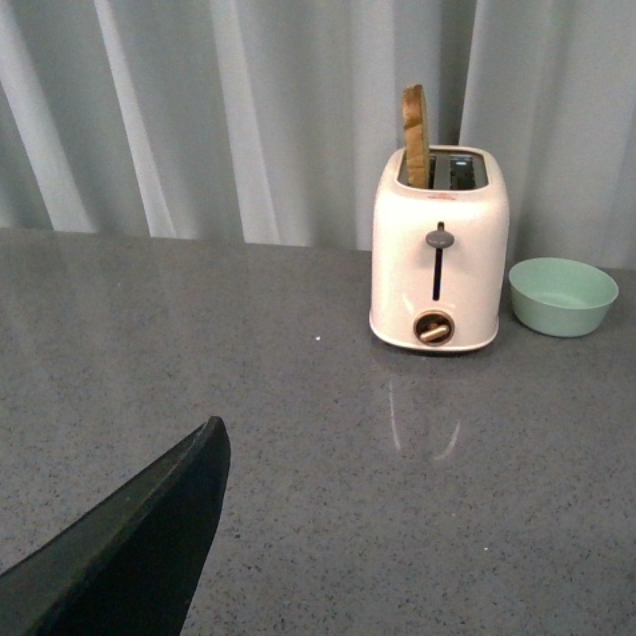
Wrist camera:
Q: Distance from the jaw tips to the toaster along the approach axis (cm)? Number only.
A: 35.4
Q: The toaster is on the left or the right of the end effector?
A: right
